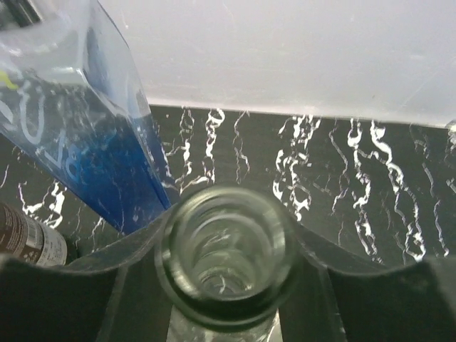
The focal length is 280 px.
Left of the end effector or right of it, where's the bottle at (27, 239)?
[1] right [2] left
2

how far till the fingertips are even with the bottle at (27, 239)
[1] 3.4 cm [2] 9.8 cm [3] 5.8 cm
1

